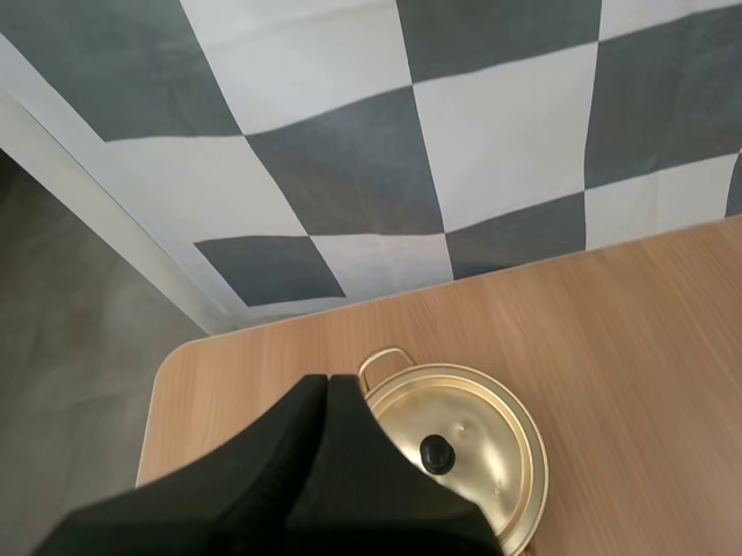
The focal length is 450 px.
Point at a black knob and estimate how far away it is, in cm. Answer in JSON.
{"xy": [436, 452], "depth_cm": 34.8}
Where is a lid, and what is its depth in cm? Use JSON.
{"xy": [457, 423], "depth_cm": 39.0}
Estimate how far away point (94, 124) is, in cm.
41.5
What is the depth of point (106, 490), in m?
1.293
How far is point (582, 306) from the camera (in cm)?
48.9
